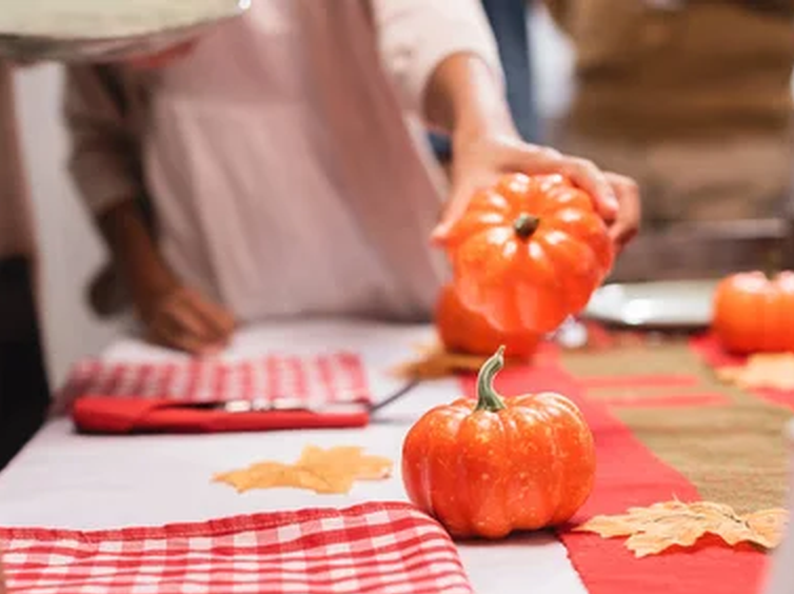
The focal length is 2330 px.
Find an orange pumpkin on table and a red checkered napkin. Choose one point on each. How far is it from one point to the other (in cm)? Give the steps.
Orange pumpkin on table: at (500, 462), depth ≈ 129.0 cm
Red checkered napkin: at (253, 588), depth ≈ 116.7 cm
Difference across the image ≈ 14.6 cm
Depth difference = 129.0 − 116.7 = 12.3 cm
Total distance = √(difference across the image² + depth difference²) = √(14.6² + 12.3²) = 19.1 cm
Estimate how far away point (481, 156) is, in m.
1.771
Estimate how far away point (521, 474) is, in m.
1.289
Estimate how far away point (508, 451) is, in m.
1.304
